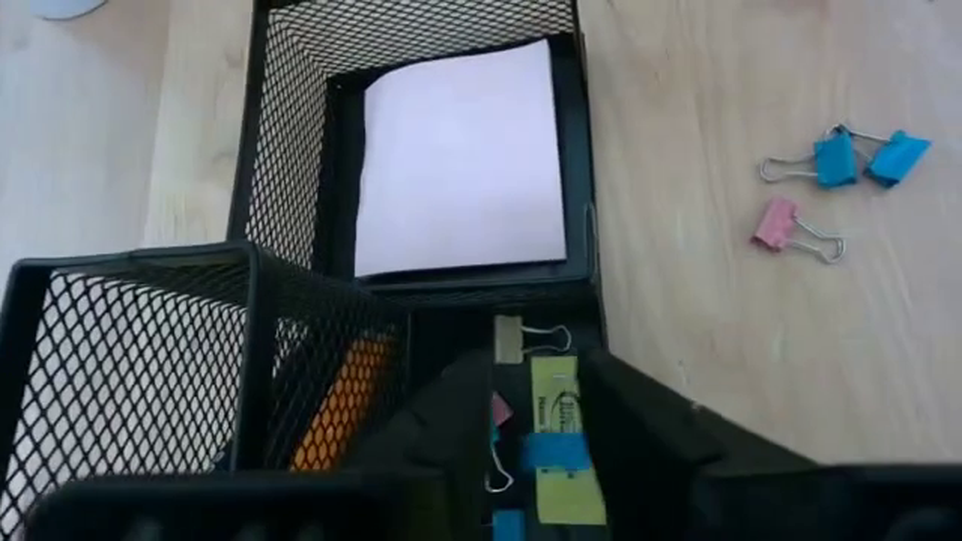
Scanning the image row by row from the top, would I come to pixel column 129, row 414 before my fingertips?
no
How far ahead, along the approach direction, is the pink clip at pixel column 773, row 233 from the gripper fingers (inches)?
around 2.0 inches
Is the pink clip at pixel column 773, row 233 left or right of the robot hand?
right
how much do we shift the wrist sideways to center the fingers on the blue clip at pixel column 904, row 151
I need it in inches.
4.5 inches to the right
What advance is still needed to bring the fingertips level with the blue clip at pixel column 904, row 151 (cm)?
around 5.2 centimeters
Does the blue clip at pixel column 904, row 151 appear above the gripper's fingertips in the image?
yes
